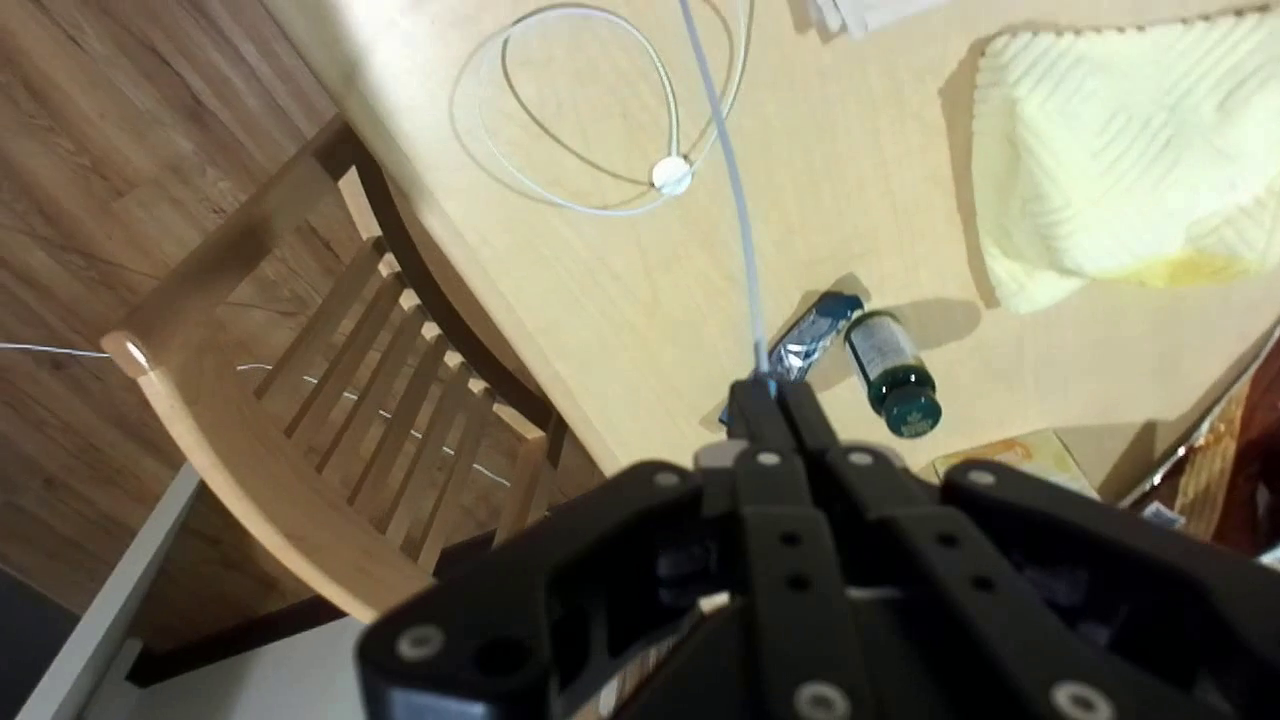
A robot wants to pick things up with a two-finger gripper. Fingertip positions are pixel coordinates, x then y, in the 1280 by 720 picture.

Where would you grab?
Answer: [[857, 411], [945, 370]]

